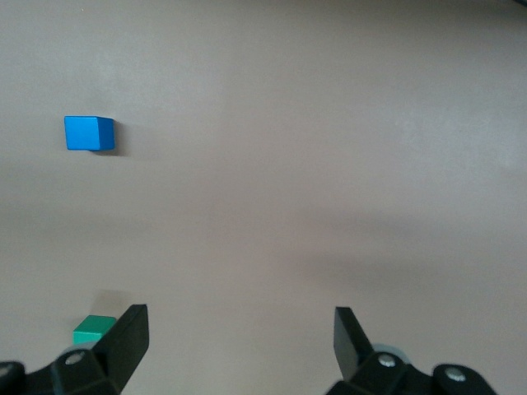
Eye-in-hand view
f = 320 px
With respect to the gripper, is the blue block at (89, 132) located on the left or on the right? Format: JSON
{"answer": "left"}

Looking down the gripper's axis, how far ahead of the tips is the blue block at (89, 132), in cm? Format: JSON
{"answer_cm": 31.5}

